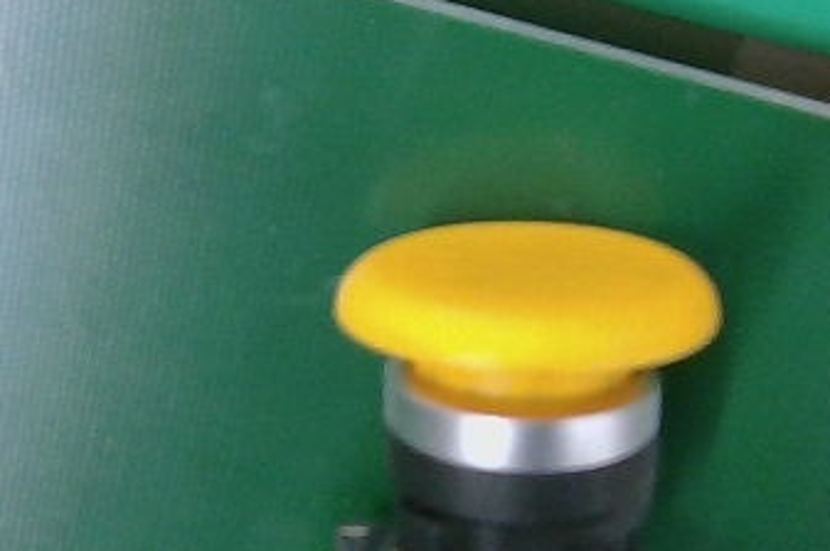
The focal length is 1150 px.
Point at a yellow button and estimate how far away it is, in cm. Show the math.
Pixel: (518, 318)
Opposite edges: (338, 318), (720, 318)
Size in the image = 720 − 338 = 382 px
Actual size ≈ 4.2 cm
Distance = focal length × actual size / size in the image = 1150 × 4.2 / 382 = 12.6 cm
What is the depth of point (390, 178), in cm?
13.6
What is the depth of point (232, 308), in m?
0.141
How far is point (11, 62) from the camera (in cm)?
13.5
